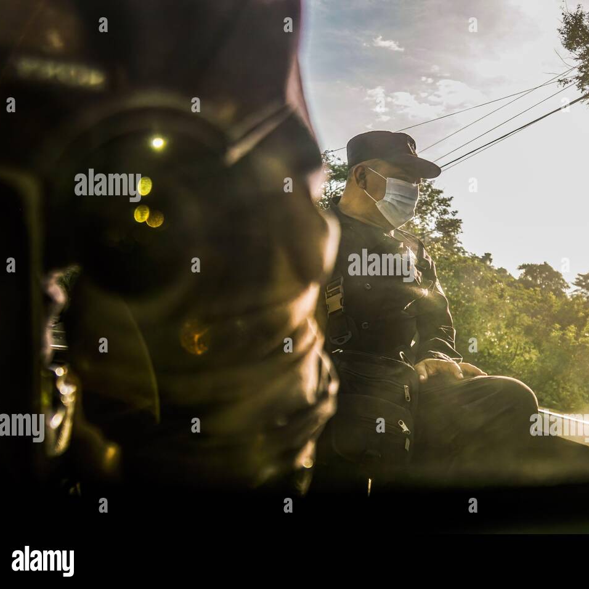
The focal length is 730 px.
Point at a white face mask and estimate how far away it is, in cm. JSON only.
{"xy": [397, 200], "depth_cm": 213.0}
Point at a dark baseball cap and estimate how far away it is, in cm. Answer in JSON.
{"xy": [390, 152], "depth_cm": 214.4}
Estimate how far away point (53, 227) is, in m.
0.749
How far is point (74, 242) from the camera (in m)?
0.755
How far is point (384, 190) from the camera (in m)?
2.110
